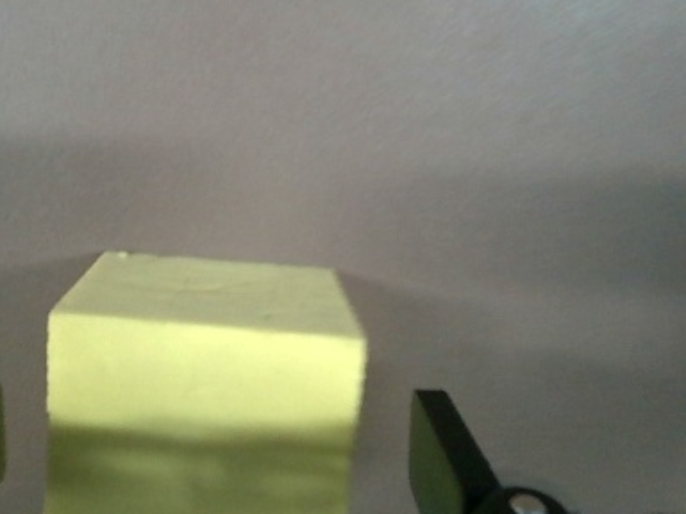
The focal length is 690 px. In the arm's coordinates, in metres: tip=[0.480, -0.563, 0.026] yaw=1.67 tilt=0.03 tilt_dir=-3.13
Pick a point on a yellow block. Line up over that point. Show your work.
Yellow block: at (202, 414)
Where the gripper would land: (208, 424)
Error right in the image ≈ 0.001 m
Error up in the image ≈ 0.016 m
Image right, in the arm's axes = (cos(yaw), sin(yaw)) = (cos(1.67), sin(1.67)) = (-0.099, 0.995)
Image up, in the arm's axes = (-sin(yaw), cos(yaw)) = (-0.995, -0.099)
Move = error right · image right + error up · image up = 0.001 · (-0.099, 0.995) + 0.016 · (-0.995, -0.099) = (-0.016, -0.001) m
Goal = tip + move = (0.480, -0.563) + (-0.016, -0.001) = (0.464, -0.564) m
Distance to move = √((-0.016)² + (-0.001)²) = 0.016 m
Lined up to begin with (within 0.02 m)? 0.016 < 0.02, so yes
